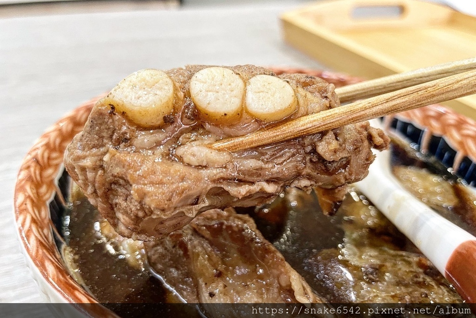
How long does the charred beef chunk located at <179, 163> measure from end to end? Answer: 7.2 cm
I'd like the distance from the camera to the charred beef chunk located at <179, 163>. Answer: 9.8 cm
